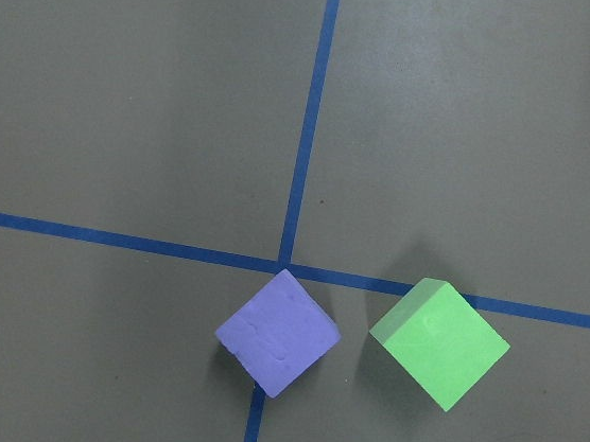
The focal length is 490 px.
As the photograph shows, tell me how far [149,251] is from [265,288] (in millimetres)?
114

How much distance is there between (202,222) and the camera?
38.3cm

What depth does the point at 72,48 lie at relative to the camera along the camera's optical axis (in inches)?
15.55

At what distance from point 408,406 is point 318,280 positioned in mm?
118

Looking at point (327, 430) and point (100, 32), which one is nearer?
point (327, 430)

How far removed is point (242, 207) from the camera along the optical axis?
15.11 inches

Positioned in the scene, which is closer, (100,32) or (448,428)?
(448,428)

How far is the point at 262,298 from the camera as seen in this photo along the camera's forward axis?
1.053 ft

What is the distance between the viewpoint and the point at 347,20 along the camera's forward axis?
1.288ft

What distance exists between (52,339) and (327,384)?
8.41 inches

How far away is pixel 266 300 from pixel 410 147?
0.167 m

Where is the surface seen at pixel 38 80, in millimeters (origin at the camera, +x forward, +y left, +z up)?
(394, 202, 111)

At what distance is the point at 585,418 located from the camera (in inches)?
14.40

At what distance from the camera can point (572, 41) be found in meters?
0.387

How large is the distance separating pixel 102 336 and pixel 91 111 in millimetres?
176

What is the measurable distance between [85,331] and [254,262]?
0.458 ft

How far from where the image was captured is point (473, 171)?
0.381m

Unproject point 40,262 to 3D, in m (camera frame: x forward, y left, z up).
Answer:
(0.384, 0.196, -0.032)

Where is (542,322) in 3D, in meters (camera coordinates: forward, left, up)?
(0.372, -0.192, -0.079)

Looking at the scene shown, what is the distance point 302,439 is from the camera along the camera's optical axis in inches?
14.57
